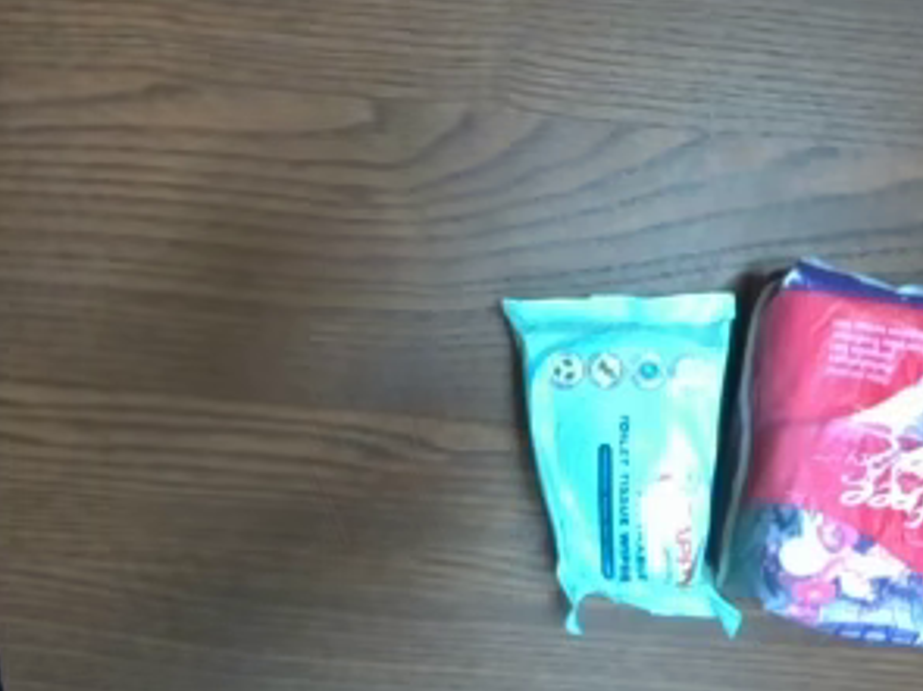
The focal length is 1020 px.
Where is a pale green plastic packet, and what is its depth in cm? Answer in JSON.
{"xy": [624, 354], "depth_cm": 37.9}
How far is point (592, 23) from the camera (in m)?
0.407
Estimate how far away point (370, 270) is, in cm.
40.1
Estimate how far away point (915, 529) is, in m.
0.348
